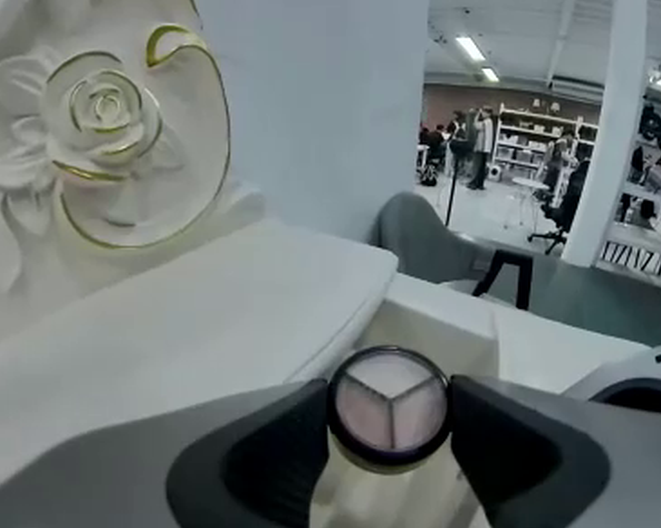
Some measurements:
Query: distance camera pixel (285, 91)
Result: 10.1 inches
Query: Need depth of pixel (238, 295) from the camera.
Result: 6.0 inches
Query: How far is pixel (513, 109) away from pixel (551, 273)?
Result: 117.5 inches
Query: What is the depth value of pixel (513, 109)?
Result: 122.9 inches
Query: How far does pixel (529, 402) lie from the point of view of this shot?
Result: 2.3 inches
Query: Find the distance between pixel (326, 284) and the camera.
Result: 6.2 inches
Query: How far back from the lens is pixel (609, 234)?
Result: 64.5 inches
